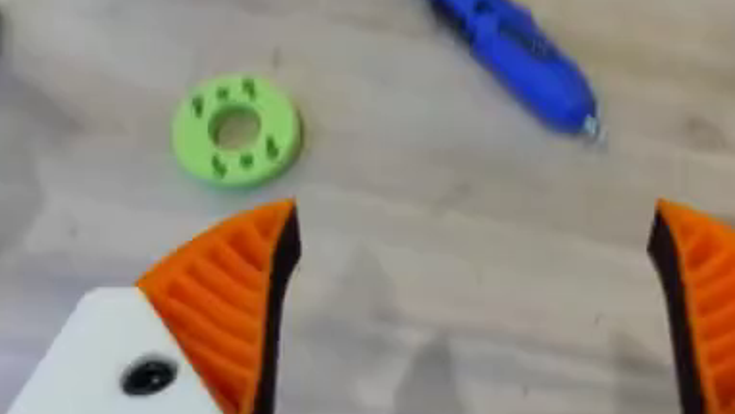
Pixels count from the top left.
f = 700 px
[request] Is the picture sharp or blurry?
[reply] The picture is somewhat blurry, with soft edges and little fine detail.
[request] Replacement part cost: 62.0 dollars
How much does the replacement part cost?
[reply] The replacement part costs 62.0 dollars.
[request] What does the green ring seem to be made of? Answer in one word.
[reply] Plastic
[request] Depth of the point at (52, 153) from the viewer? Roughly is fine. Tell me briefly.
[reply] Roughly 556 millimeters from the viewpoint.
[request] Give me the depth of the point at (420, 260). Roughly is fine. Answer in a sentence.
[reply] The depth is 511 millimeters.
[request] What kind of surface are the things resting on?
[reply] A pale wooden surface
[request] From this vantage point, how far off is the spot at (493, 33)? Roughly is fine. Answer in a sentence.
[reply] It's 513 millimeters away.
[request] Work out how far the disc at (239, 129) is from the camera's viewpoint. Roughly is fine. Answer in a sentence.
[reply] It's roughly 544 millimeters from the lens.
